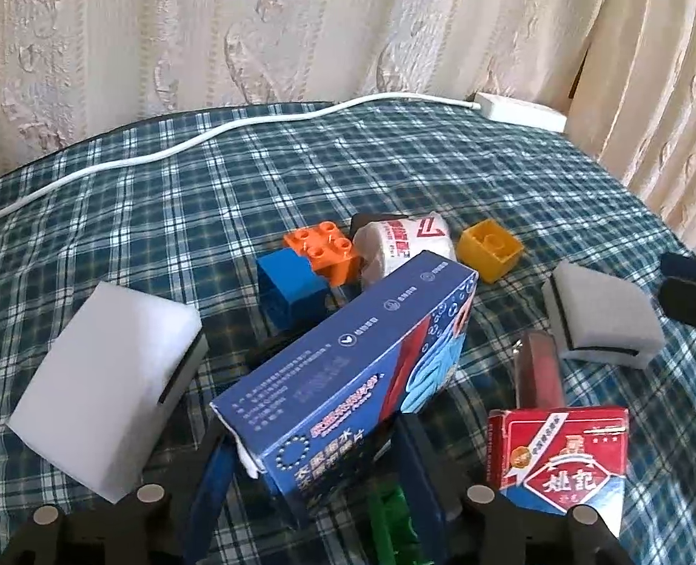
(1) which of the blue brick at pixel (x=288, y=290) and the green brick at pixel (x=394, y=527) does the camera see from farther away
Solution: The blue brick.
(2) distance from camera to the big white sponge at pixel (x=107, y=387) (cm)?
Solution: 11.3 centimeters.
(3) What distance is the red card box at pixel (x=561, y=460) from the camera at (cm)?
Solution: 10.3 centimeters.
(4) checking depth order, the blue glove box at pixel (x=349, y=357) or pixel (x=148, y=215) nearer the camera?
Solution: The blue glove box at pixel (x=349, y=357).
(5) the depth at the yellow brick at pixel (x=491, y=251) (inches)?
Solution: 8.5 inches.
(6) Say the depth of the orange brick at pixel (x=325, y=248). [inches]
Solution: 7.7 inches.
